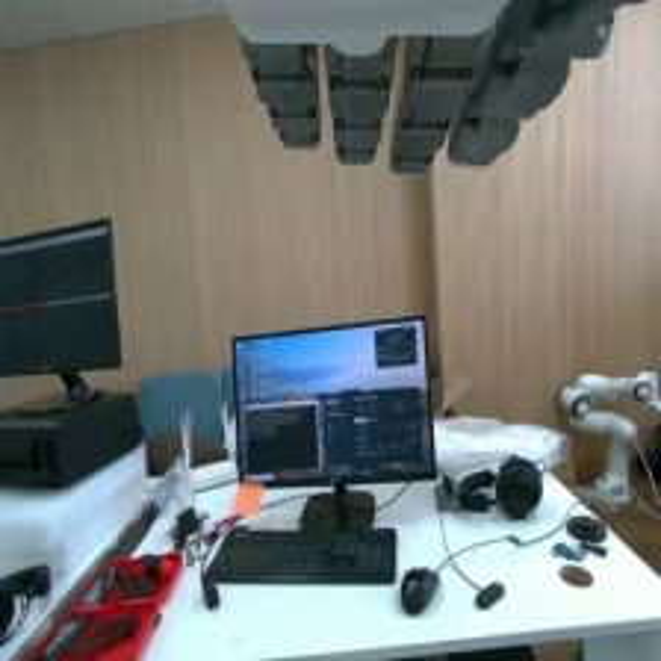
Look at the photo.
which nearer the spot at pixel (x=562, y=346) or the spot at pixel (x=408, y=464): The spot at pixel (x=408, y=464).
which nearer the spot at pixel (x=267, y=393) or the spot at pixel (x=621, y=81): The spot at pixel (x=267, y=393).
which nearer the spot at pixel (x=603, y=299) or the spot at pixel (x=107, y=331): The spot at pixel (x=107, y=331).
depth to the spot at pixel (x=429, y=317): 2.76 m.
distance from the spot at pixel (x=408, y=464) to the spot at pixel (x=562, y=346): 1.97 m.
